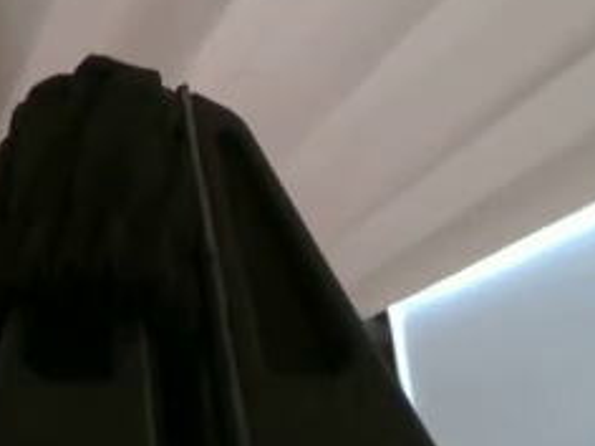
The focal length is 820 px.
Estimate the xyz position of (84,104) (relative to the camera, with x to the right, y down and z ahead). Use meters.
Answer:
(-0.028, -0.015, 0.105)

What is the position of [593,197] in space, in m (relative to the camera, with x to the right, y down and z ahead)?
(0.372, -0.036, 1.188)

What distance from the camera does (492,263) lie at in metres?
1.38

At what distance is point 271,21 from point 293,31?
0.090 ft

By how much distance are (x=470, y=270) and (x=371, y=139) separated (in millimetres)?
486

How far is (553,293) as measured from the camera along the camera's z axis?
126.7 centimetres

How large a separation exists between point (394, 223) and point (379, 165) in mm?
191

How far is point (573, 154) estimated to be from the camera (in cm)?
108.9

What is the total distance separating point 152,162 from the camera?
0.10 meters

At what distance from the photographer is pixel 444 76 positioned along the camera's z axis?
0.89 meters

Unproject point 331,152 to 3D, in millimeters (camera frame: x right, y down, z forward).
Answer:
(37, -85, 1020)

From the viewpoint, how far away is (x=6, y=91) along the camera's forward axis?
32.23 inches

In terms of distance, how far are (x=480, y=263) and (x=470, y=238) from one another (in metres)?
0.09

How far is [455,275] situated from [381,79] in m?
0.64

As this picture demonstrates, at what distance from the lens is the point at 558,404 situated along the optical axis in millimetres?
1240

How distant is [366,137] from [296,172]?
0.354 feet

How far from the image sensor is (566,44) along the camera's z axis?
862mm

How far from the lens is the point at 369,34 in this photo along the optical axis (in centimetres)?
80.7
